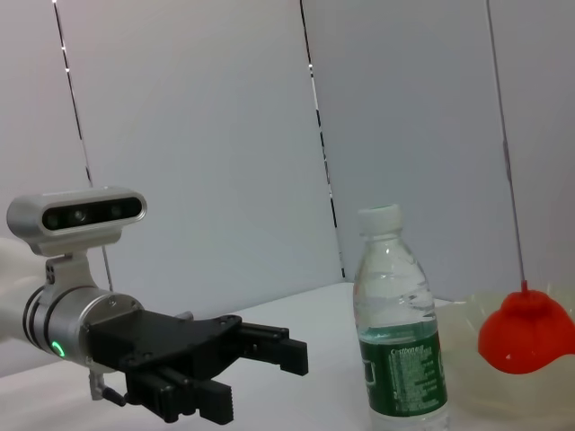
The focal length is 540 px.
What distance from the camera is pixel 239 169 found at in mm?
925

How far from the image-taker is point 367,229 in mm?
402

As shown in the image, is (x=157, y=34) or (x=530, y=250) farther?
(x=157, y=34)

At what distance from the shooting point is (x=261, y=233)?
3.101 feet

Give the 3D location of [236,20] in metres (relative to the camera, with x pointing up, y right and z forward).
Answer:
(0.330, -0.095, 0.917)

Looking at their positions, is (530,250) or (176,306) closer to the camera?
(530,250)

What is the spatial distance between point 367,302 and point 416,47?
0.454 m

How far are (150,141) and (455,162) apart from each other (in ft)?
1.526

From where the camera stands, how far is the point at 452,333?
555 millimetres

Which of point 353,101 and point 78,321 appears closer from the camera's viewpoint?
point 78,321

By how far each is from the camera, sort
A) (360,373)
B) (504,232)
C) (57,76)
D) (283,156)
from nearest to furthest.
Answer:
(360,373)
(504,232)
(57,76)
(283,156)

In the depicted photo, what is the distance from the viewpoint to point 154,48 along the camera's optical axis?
0.863m

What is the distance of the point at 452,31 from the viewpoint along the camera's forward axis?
2.213 ft

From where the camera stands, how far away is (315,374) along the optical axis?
58.1 centimetres

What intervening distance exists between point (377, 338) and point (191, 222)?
549 millimetres

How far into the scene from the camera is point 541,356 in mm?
469

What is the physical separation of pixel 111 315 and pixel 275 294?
0.565m

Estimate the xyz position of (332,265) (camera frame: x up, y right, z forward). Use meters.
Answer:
(-0.090, 0.073, 1.006)

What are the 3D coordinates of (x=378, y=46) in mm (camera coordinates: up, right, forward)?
(250, 125, 802)

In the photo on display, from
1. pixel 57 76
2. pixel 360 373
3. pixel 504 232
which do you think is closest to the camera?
pixel 360 373

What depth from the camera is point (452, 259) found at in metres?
0.759

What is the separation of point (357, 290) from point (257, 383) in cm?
22.6

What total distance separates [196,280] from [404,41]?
48.9 cm
